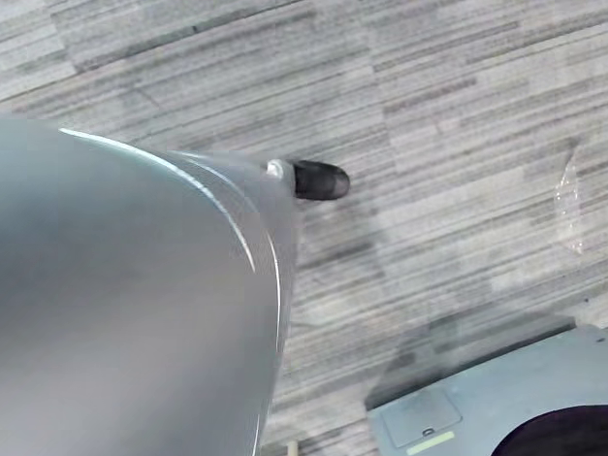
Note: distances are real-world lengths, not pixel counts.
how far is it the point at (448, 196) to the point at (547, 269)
About 29.4 cm.
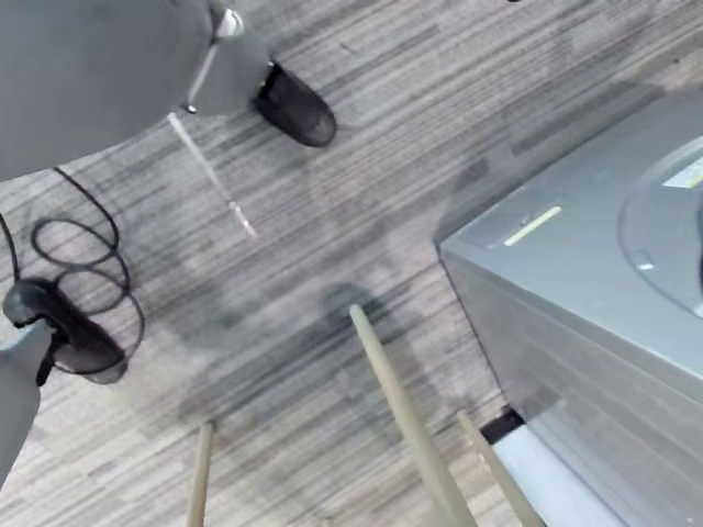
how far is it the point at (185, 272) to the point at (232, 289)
About 8.6 cm.
